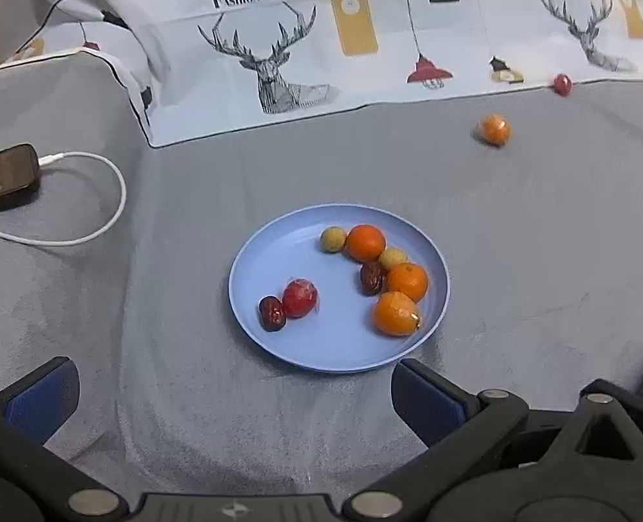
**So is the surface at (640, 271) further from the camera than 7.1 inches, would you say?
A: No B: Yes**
B

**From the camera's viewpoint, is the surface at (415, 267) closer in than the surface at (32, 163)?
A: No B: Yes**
A

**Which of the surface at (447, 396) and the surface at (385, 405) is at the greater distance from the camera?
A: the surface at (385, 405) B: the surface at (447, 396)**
A

